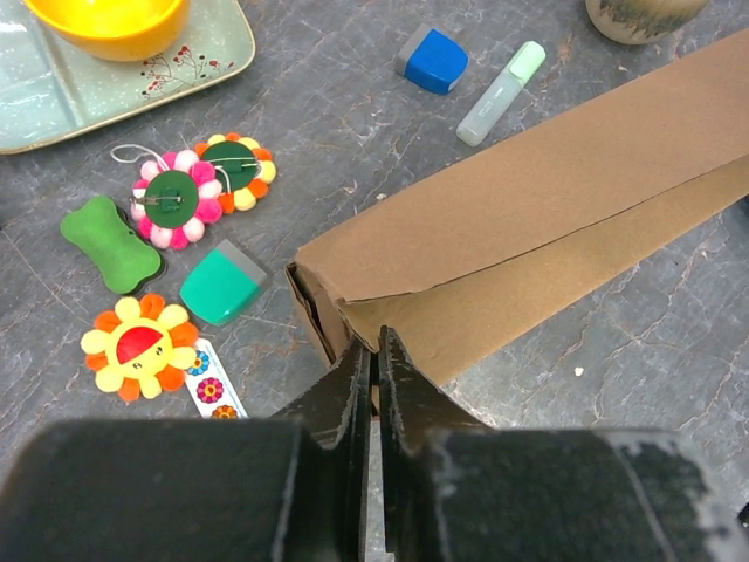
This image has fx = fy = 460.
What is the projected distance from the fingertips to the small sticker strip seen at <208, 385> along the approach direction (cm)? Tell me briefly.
The small sticker strip seen at <208, 385>: 6.5 cm.
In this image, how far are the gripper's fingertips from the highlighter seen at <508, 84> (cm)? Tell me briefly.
About 32.2 cm from the highlighter seen at <508, 84>.
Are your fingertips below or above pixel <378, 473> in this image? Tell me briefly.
The fingertips appear above pixel <378, 473> in the image.
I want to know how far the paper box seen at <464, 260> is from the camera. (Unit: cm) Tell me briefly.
Roughly 13.8 cm from the viewpoint.
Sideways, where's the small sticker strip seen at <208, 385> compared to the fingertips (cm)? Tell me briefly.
Around 11.7 cm to the left.
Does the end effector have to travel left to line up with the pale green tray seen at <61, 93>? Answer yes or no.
Yes.
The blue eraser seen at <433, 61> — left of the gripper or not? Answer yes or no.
No.
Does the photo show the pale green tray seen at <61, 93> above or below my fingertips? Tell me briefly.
The pale green tray seen at <61, 93> appears above the fingertips in the photo.
